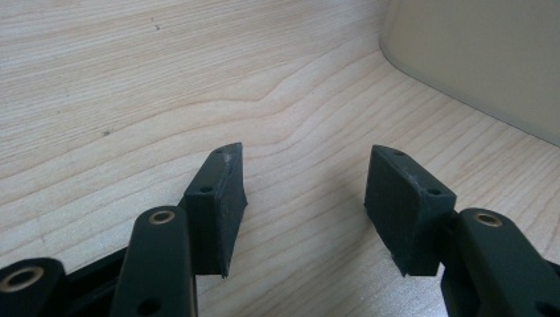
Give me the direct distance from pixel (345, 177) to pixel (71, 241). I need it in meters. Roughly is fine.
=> about 0.10 m
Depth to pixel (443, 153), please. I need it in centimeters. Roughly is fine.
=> about 12 cm
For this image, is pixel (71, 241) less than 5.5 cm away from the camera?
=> no
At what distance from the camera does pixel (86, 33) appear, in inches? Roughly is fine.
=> about 6 in
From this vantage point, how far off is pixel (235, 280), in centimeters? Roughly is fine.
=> about 9 cm
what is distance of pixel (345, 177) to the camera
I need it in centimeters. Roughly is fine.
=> about 12 cm
